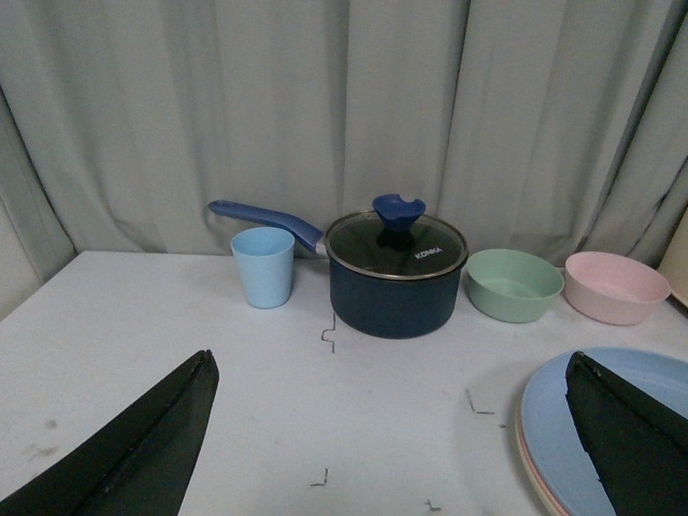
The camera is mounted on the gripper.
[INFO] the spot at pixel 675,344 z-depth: 50.5 cm
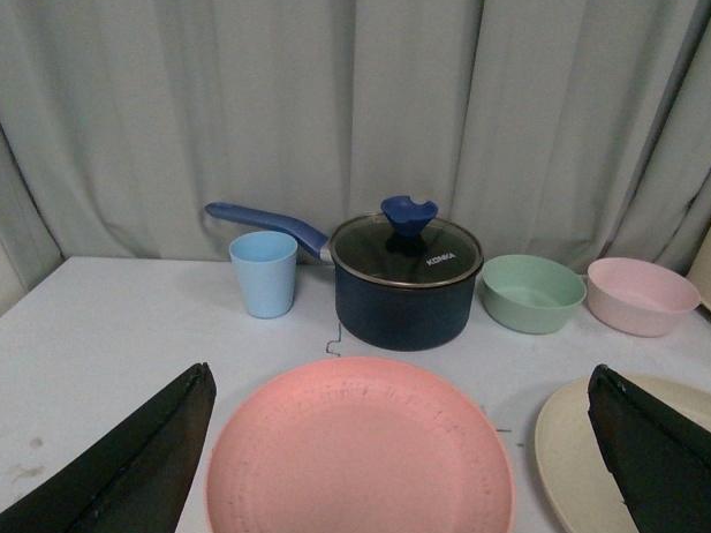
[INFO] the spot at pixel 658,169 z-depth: 54.4 cm
